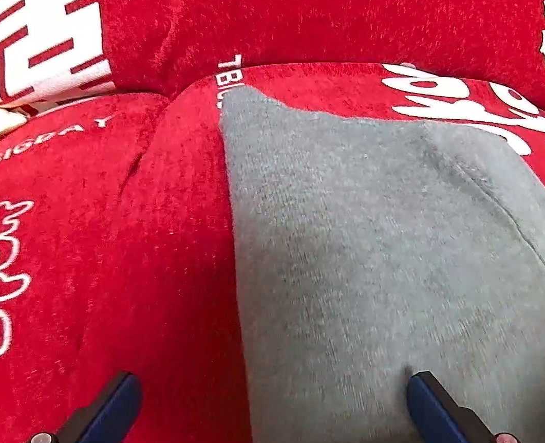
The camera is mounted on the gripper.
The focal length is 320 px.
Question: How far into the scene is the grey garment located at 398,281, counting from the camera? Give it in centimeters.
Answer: 12.1 centimeters

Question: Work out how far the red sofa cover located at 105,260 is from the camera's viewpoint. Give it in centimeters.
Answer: 21.6 centimeters

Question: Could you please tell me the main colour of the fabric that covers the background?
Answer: Red

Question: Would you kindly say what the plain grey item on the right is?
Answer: A piece of grey fabric, possibly a garment

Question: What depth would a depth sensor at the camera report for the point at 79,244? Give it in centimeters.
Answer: 22.4 centimeters

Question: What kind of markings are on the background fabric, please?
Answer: White lettering and outlined designs

